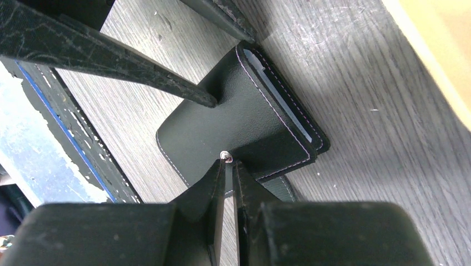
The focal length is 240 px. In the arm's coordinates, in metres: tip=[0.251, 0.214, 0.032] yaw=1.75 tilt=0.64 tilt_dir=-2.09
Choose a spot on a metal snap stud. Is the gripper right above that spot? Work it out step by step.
Metal snap stud: at (225, 157)
Going straight down, the gripper lands at: (245, 147)
Offset right in the image ≈ -0.002 m
Offset up in the image ≈ 0.004 m
Image right, in the arm's axes = (cos(yaw), sin(yaw)) = (cos(1.75), sin(1.75)) = (-0.178, 0.984)
Image up, in the arm's axes = (-sin(yaw), cos(yaw)) = (-0.984, -0.178)
Move = offset right · image right + offset up · image up = -0.002 · (-0.178, 0.984) + 0.004 · (-0.984, -0.178) = (-0.004, -0.003) m
New position = tip + move = (0.251, 0.214) + (-0.004, -0.003) = (0.247, 0.211) m
Distance to move = √((-0.004)² + (-0.003)²) = 0.005 m
Lined up (within 0.02 m)? 0.005 < 0.02, so yes
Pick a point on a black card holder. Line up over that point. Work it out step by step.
Black card holder: at (222, 127)
Going straight down, the gripper lands at: (245, 147)
Offset right in the image ≈ -0.004 m
Offset up in the image ≈ 0.024 m
Image right, in the arm's axes = (cos(yaw), sin(yaw)) = (cos(1.75), sin(1.75)) = (-0.178, 0.984)
Image up, in the arm's axes = (-sin(yaw), cos(yaw)) = (-0.984, -0.178)
Move = offset right · image right + offset up · image up = -0.004 · (-0.178, 0.984) + 0.024 · (-0.984, -0.178) = (-0.023, -0.008) m
New position = tip + move = (0.251, 0.214) + (-0.023, -0.008) = (0.228, 0.206) m
Distance to move = √((-0.023)² + (-0.008)²) = 0.024 m
Lined up before the move (within 0.02 m)? 0.024 ≥ 0.02, so no
